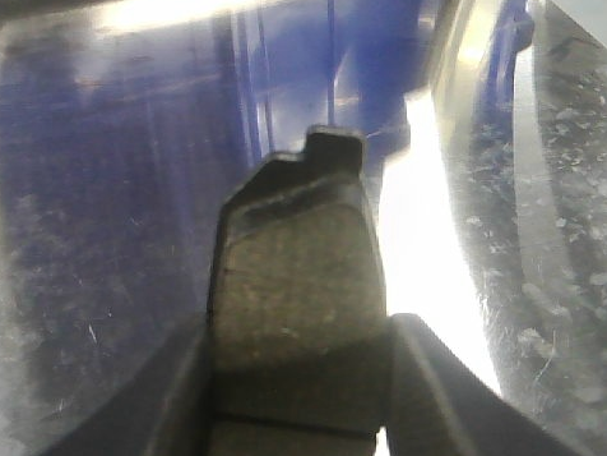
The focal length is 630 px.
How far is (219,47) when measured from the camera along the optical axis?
1.828 feet

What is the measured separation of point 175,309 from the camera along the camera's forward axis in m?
0.364

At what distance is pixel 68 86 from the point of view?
0.492m

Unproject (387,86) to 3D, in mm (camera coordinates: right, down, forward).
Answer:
(74, -126, 553)

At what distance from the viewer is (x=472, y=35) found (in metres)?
0.638

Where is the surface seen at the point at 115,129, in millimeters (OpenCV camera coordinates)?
(-140, -73, 464)

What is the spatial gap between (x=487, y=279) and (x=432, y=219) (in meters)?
0.058

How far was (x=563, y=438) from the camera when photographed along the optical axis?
347 mm

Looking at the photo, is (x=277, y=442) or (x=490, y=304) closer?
(x=277, y=442)

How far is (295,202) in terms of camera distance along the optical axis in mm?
106

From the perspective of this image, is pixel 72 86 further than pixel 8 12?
No

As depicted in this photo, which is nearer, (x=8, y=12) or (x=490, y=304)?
(x=490, y=304)

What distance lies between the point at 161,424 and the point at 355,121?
448mm

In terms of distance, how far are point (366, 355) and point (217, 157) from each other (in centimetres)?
36.1

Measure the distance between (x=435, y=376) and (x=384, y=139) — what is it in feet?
1.373

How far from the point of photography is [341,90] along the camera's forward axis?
53.9 cm

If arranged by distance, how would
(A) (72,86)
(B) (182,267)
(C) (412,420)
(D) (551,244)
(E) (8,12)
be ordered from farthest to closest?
(E) (8,12) → (A) (72,86) → (D) (551,244) → (B) (182,267) → (C) (412,420)

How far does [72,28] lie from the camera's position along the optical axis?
546 millimetres

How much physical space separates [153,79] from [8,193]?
15.9 cm

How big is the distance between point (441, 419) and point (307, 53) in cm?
52.1

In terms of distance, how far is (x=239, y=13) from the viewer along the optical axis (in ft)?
1.976

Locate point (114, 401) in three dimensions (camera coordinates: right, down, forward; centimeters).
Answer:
(-2.5, 2.3, 8.6)

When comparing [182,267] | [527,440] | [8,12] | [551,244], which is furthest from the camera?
[8,12]
